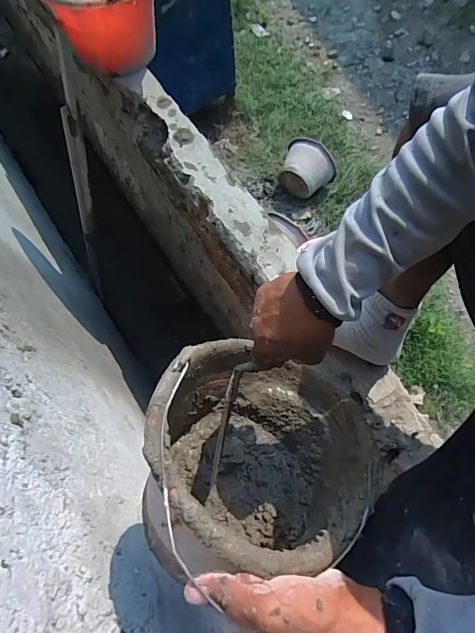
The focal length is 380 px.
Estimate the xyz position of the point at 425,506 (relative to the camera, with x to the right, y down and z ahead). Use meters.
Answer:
(0.198, 0.201, 0.392)

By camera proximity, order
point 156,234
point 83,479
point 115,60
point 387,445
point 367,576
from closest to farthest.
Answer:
point 367,576
point 83,479
point 387,445
point 115,60
point 156,234

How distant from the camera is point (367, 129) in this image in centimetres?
250.6

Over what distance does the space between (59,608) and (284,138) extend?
8.139ft

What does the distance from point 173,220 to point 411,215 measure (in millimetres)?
1019

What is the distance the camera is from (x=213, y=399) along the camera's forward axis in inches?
20.71

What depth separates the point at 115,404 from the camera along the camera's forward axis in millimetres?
954

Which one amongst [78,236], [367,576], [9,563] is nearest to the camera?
[9,563]

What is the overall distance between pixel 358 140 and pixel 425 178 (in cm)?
250.1

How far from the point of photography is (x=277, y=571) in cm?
27.6

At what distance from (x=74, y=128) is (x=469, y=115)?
3.530 feet

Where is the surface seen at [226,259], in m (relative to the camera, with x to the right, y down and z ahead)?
(-0.023, -0.130, 0.892)

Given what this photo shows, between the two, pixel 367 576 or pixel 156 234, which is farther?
pixel 156 234

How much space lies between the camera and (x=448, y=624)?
0.775 ft

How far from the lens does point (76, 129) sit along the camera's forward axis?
1.072 m

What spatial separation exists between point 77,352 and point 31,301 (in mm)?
154

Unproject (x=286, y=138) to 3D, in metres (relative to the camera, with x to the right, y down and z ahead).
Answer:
(0.306, -1.096, 2.380)

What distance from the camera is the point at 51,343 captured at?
793mm

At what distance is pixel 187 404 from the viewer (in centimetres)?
48.0

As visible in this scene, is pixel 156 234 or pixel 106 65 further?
pixel 156 234

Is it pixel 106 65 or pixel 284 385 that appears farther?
pixel 106 65

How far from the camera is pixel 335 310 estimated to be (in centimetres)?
32.7

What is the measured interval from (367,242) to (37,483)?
0.434 metres
